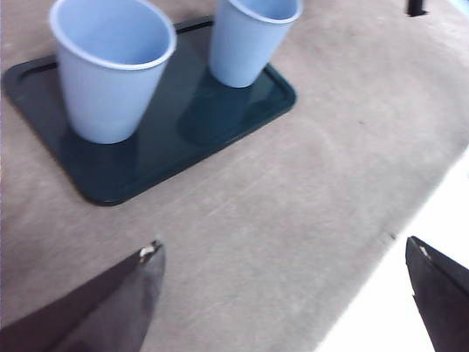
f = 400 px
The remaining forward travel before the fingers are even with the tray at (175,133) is 10.4 inches.
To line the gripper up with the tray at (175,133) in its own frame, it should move 4.3 inches to the left and 1.7 inches down.
